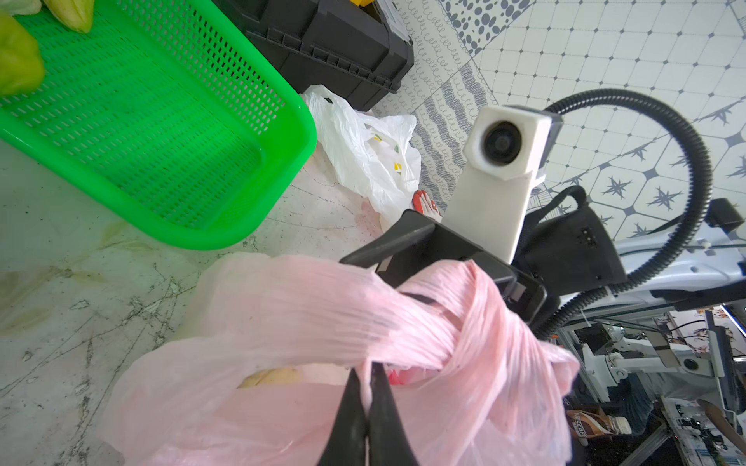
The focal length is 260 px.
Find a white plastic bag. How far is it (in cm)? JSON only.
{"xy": [371, 154], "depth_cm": 47.7}
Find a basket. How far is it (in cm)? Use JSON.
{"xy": [161, 115], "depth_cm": 32.7}
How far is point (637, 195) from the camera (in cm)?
56.8
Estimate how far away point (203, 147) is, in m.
0.350
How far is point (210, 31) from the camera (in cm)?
33.5
